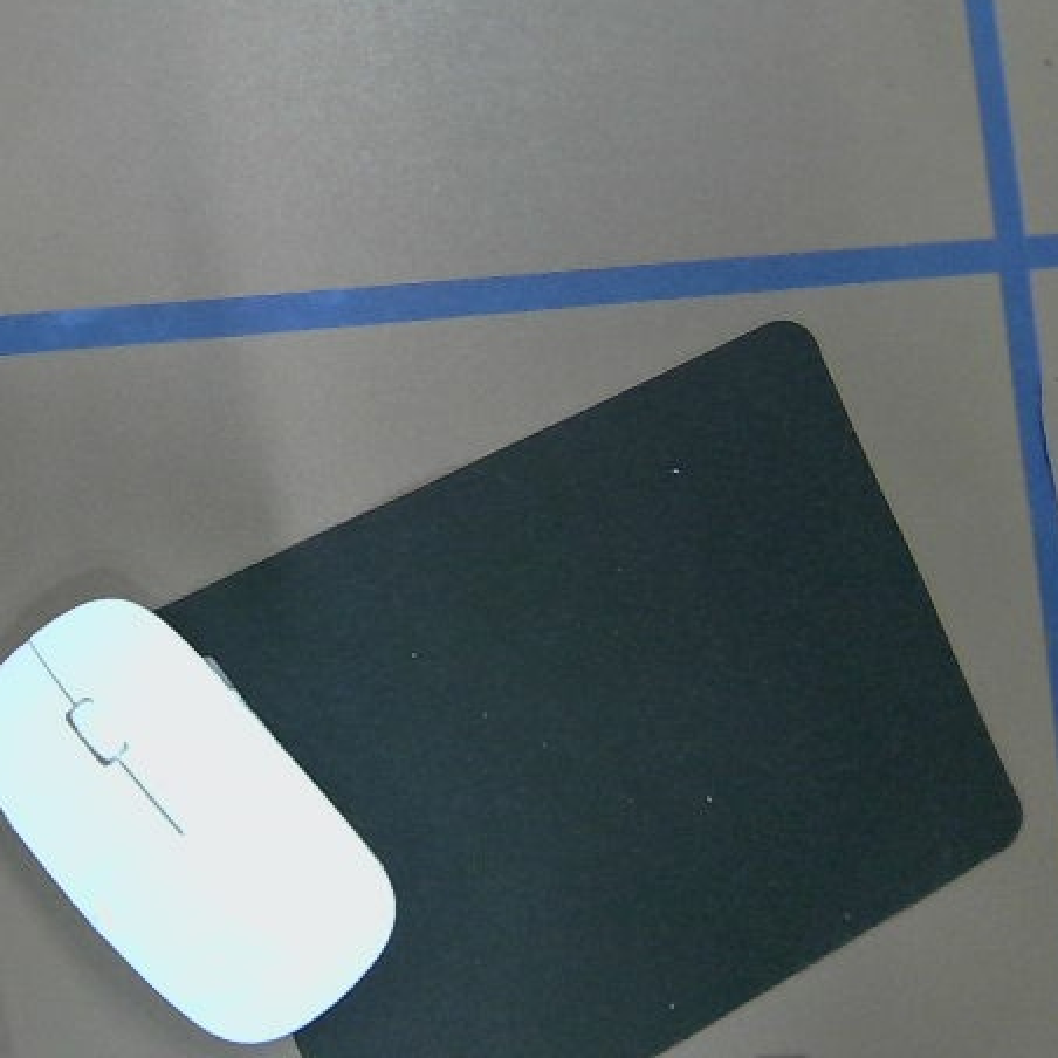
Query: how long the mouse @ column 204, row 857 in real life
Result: 123 millimetres.
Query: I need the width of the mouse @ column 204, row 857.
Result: 64 millimetres.
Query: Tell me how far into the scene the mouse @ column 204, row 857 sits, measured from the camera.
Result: 278 millimetres.
